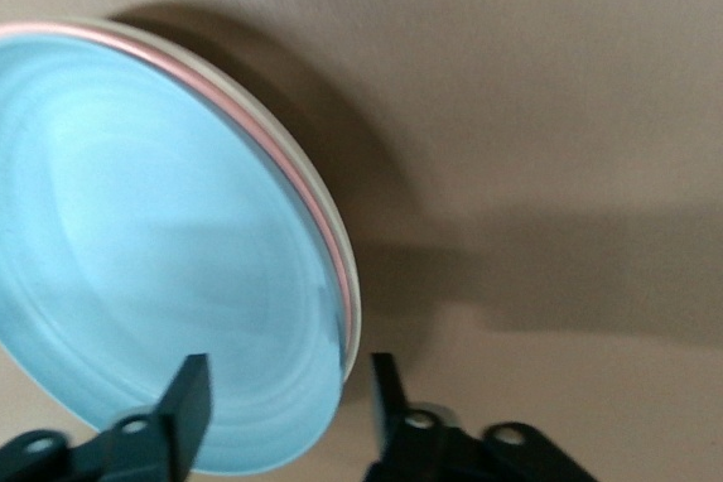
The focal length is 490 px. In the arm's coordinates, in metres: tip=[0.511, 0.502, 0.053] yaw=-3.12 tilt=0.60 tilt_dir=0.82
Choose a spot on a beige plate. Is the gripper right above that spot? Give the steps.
Beige plate: at (322, 198)
Spot straight below the gripper: (320, 325)
Error right in the picture: about 0.002 m
Error up in the picture: about 0.057 m
Picture right, in the arm's axes = (cos(yaw), sin(yaw)) = (cos(-3.12), sin(-3.12)) = (-1.000, -0.022)
Picture up, in the arm's axes = (-sin(yaw), cos(yaw)) = (0.022, -1.000)
Move = error right * picture right + error up * picture up = 0.002 * (-1.000, -0.022) + 0.057 * (0.022, -1.000) = (-0.001, -0.057) m
Target = tip + move = (0.511, 0.502) + (-0.001, -0.057) = (0.510, 0.445) m
Distance to move = sqrt((-0.001)^2 + (-0.057)^2) = 0.057 m
Lined up (within 0.02 m)? 0.057 >= 0.02, so no
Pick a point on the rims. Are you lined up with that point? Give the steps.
Rims: at (337, 249)
Spot straight below the gripper: (320, 325)
Error right in the picture: about 0.009 m
Error up in the picture: about 0.041 m
Picture right, in the arm's axes = (cos(yaw), sin(yaw)) = (cos(-3.12), sin(-3.12)) = (-1.000, -0.022)
Picture up, in the arm's axes = (-sin(yaw), cos(yaw)) = (0.022, -1.000)
Move = error right * picture right + error up * picture up = 0.009 * (-1.000, -0.022) + 0.041 * (0.022, -1.000) = (-0.008, -0.041) m
Target = tip + move = (0.511, 0.502) + (-0.008, -0.041) = (0.503, 0.461) m
Distance to move = sqrt((-0.008)^2 + (-0.041)^2) = 0.042 m
Lined up (within 0.02 m)? 0.042 >= 0.02, so no
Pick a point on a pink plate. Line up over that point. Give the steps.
Pink plate: at (254, 126)
Spot straight below the gripper: (320, 325)
Error right in the picture: about -0.016 m
Error up in the picture: about 0.079 m
Picture right, in the arm's axes = (cos(yaw), sin(yaw)) = (cos(-3.12), sin(-3.12)) = (-1.000, -0.022)
Picture up, in the arm's axes = (-sin(yaw), cos(yaw)) = (0.022, -1.000)
Move = error right * picture right + error up * picture up = -0.016 * (-1.000, -0.022) + 0.079 * (0.022, -1.000) = (0.018, -0.079) m
Target = tip + move = (0.511, 0.502) + (0.018, -0.079) = (0.529, 0.423) m
Distance to move = sqrt(0.018^2 + (-0.079)^2) = 0.081 m
Lined up to begin with (within 0.02 m)? 0.081 >= 0.02, so no
